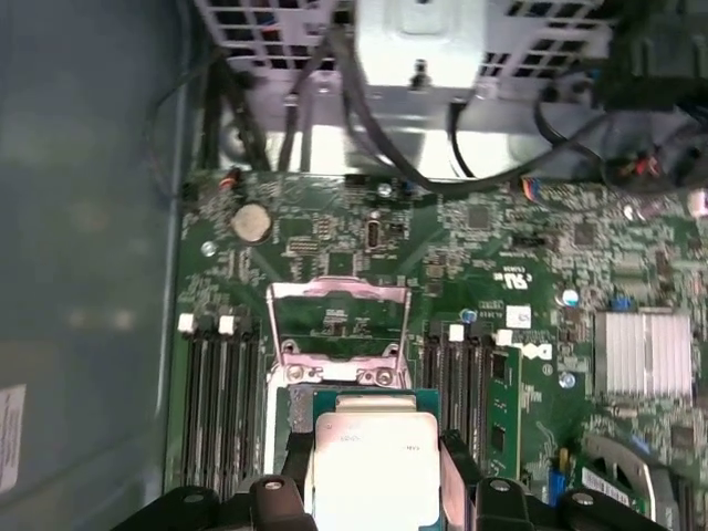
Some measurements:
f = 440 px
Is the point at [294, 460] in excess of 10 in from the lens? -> nope
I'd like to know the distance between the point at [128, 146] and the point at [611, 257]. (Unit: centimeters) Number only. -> 24.7
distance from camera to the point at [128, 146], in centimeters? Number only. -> 18.9
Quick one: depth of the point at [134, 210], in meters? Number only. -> 0.196
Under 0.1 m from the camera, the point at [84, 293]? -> nope
